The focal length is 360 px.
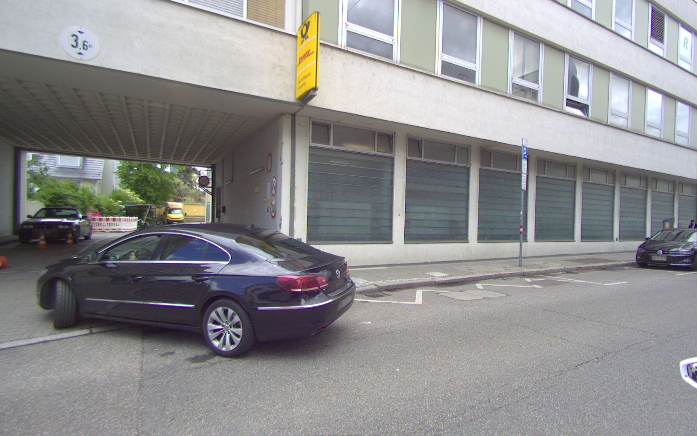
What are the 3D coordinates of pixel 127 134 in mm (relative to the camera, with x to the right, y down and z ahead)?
(-8244, -3062, 13182)

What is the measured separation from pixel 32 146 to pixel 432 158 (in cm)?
1763

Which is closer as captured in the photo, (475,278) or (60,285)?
(60,285)

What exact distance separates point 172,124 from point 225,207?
206 inches

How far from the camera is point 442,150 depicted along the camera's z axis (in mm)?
14369

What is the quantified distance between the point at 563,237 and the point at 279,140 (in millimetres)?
13478

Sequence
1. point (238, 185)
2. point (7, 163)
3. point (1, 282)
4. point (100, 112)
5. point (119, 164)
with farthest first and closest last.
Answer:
1. point (119, 164)
2. point (7, 163)
3. point (238, 185)
4. point (100, 112)
5. point (1, 282)

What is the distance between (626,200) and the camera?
61.8 feet

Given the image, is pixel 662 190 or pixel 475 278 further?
pixel 662 190

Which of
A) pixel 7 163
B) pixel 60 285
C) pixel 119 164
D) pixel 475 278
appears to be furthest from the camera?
pixel 119 164

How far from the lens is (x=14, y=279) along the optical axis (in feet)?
22.4

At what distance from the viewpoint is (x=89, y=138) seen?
14196mm

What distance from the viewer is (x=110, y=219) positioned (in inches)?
1010

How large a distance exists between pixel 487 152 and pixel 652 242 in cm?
653

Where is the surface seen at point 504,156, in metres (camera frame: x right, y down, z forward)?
(6.10, -2.46, 14.21)

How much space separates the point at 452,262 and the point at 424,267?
1577mm

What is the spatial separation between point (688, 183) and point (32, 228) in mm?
33880

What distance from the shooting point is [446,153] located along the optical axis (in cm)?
1431

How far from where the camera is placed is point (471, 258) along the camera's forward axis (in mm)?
12594

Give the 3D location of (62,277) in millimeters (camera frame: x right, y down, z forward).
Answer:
(-3940, 744, 4886)

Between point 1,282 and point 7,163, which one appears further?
point 7,163

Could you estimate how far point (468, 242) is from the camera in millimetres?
13120

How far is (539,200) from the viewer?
15.2 metres
